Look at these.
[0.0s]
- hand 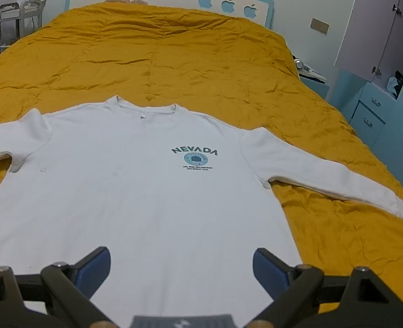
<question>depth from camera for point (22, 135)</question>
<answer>0.52 meters</answer>
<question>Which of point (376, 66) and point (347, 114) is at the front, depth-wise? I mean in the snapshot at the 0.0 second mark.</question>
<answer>point (376, 66)</answer>
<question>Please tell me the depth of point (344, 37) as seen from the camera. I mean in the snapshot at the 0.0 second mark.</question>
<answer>1.62 meters</answer>
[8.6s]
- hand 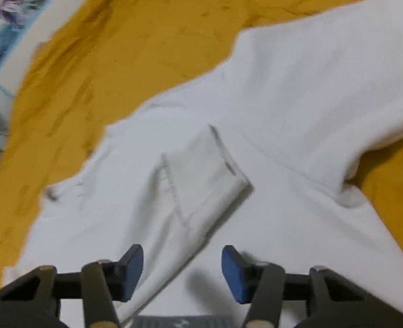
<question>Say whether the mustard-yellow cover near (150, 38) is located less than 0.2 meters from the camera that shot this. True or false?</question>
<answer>false</answer>
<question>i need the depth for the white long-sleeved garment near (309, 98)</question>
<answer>0.20 meters</answer>
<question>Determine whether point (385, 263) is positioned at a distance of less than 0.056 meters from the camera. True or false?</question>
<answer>false</answer>
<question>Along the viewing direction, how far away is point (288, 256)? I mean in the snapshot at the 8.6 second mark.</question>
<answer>0.15 meters</answer>
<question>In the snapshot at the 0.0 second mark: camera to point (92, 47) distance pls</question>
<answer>1.24 meters</answer>
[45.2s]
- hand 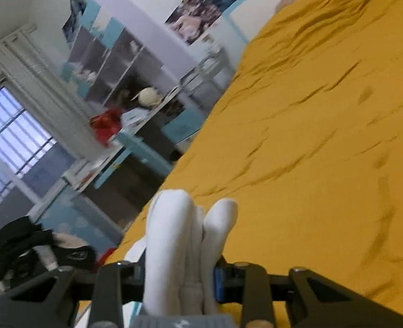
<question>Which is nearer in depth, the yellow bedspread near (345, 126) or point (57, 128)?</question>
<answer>the yellow bedspread near (345, 126)</answer>
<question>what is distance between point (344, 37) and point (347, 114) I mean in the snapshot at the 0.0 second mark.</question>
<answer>0.74 meters</answer>
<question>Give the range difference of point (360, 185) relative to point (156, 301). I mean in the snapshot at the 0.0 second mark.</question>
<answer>0.31 meters</answer>
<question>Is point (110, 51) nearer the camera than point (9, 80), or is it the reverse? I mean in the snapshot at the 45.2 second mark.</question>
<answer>point (110, 51)</answer>
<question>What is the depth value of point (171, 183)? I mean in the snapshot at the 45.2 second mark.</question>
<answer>0.94 meters</answer>
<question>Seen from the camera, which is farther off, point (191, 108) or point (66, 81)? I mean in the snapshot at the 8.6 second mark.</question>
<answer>point (66, 81)</answer>
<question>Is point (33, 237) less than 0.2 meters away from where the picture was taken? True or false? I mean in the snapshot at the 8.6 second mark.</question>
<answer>false</answer>
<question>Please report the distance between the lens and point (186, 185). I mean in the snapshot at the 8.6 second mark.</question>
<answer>0.24 meters</answer>
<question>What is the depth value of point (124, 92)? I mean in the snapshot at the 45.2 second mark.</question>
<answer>2.85 meters</answer>
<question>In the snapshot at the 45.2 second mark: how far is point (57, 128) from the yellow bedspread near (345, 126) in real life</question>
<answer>3.01 meters</answer>
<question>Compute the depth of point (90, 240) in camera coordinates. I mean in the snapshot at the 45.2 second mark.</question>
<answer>2.69 meters</answer>
